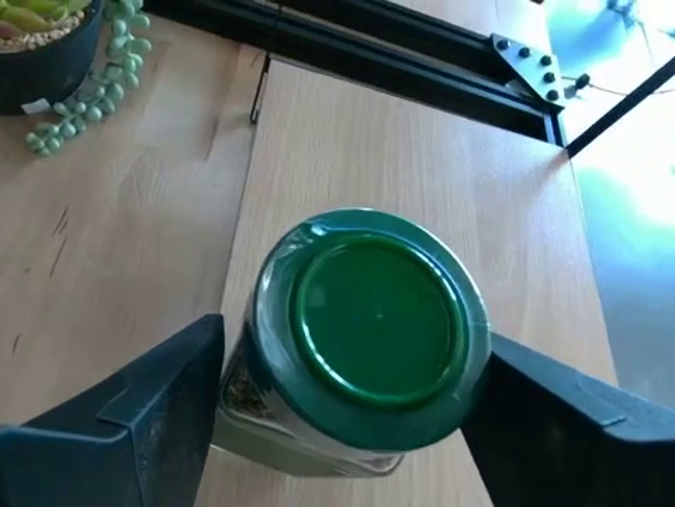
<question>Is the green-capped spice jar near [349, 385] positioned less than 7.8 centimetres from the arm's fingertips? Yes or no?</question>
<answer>yes</answer>
